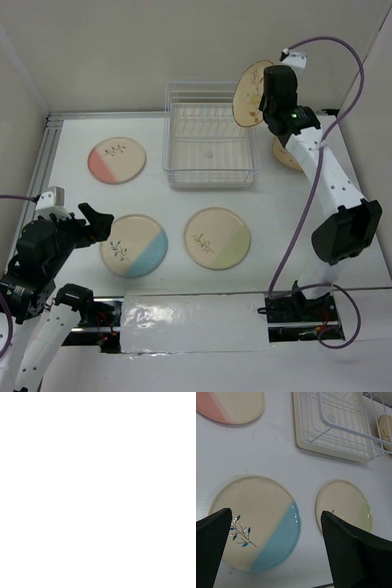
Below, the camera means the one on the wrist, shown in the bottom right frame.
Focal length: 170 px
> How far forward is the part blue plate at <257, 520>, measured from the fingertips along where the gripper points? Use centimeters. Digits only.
10.4
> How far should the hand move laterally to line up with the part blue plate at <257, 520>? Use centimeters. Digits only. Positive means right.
-4.8
